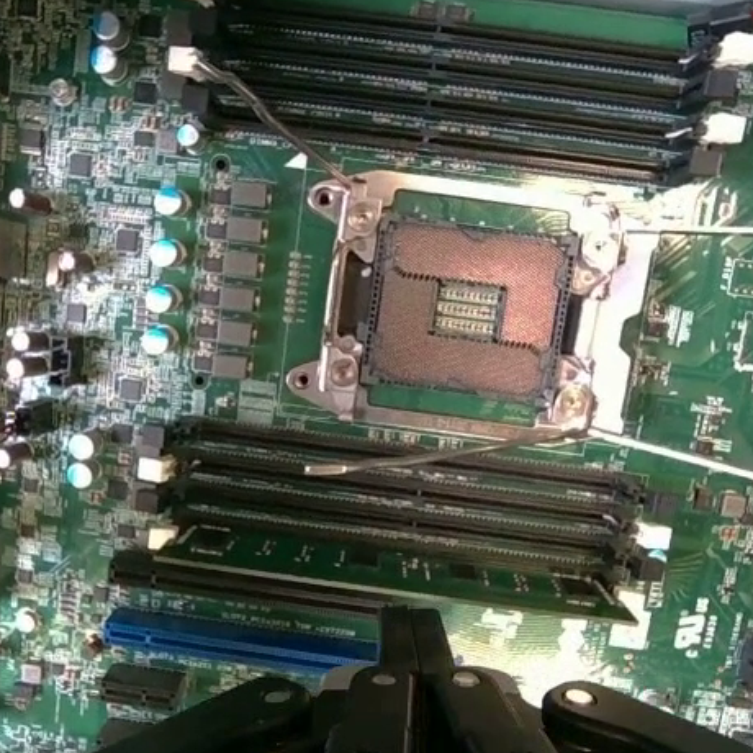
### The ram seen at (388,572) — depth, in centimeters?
18.9 cm, roughly.

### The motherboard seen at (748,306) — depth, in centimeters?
19.5 cm, roughly.

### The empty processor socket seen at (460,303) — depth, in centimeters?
19.7 cm, roughly.

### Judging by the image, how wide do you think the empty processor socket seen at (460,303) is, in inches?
About 2.3 in.

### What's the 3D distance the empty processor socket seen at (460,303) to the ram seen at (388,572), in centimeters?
Around 8.3 cm, point to point.

